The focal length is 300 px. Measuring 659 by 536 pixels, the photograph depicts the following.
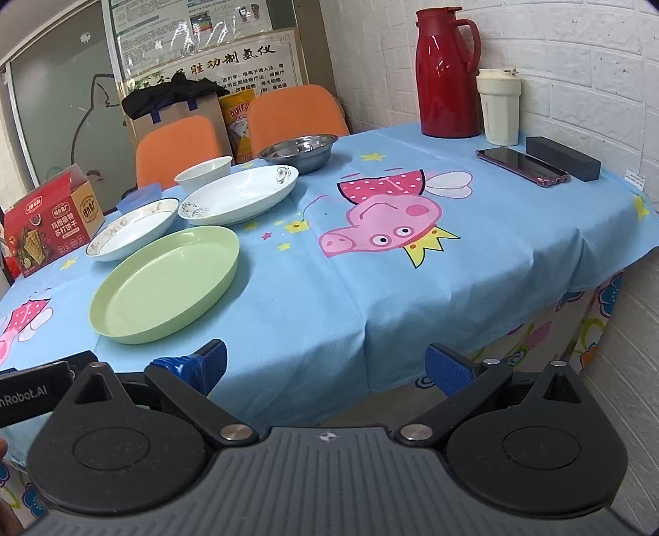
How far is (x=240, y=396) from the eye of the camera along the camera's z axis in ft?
0.64

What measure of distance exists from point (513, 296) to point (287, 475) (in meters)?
0.25

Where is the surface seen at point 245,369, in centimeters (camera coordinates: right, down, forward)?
(-5.6, 6.8, 19.4)

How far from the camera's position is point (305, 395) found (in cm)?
20.3

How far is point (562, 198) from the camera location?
29.9 cm

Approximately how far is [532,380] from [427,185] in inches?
13.52

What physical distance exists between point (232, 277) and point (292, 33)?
152.4 centimetres

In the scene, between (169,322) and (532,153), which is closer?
(169,322)

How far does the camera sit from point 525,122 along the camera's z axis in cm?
47.2

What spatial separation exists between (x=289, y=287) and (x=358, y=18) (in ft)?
3.86

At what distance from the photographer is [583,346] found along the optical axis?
0.39m

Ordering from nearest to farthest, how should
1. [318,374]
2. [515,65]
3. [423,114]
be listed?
[318,374] < [515,65] < [423,114]

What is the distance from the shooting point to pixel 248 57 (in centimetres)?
123.6

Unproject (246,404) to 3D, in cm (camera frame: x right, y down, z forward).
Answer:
(-5.9, 9.7, 19.7)

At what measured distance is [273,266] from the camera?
28.6 centimetres

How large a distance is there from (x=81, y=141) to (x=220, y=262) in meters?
1.69

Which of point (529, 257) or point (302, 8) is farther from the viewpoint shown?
point (302, 8)

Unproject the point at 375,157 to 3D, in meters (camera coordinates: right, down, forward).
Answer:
(0.081, -0.196, 0.520)

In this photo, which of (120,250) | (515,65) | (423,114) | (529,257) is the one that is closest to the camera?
(529,257)

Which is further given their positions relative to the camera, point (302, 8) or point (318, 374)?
point (302, 8)

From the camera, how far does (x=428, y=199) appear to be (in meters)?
0.35

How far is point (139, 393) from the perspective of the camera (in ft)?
0.25

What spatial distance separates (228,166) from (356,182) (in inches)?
9.49
